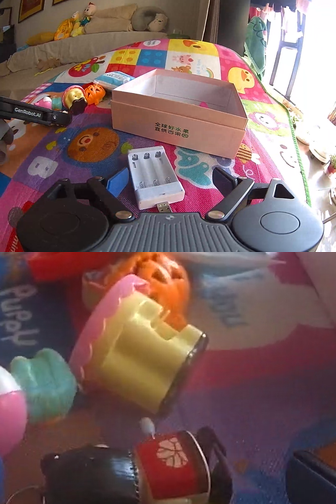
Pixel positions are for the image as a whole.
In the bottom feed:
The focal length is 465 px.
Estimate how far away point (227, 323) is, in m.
0.260
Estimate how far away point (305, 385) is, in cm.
21.8
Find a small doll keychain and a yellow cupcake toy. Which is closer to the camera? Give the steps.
Small doll keychain: pixel (173, 466), depth ≈ 14.7 cm
Yellow cupcake toy: pixel (141, 349), depth ≈ 18.0 cm
Depths: 14.7 < 18.0
Closer: small doll keychain
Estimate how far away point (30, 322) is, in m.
0.257
